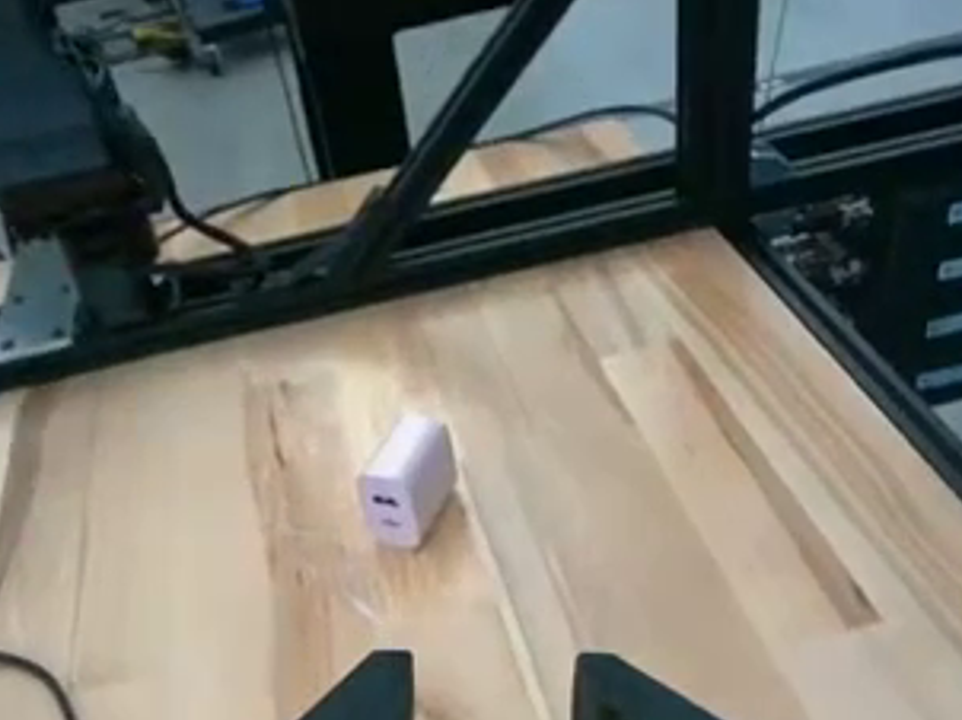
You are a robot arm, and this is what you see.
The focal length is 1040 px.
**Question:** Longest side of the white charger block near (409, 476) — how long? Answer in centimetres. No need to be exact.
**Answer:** About 6 centimetres

